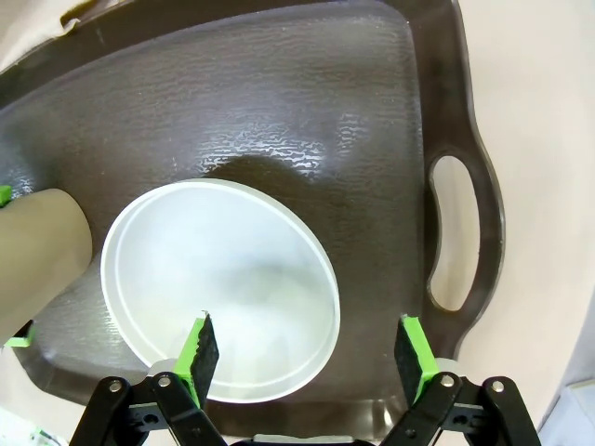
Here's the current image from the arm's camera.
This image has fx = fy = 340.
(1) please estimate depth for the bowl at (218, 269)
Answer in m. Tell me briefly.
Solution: 0.177 metres or so.
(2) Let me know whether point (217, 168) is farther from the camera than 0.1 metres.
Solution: yes
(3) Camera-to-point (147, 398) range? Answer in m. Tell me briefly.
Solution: Point (147, 398) sits about 0.086 metres away.
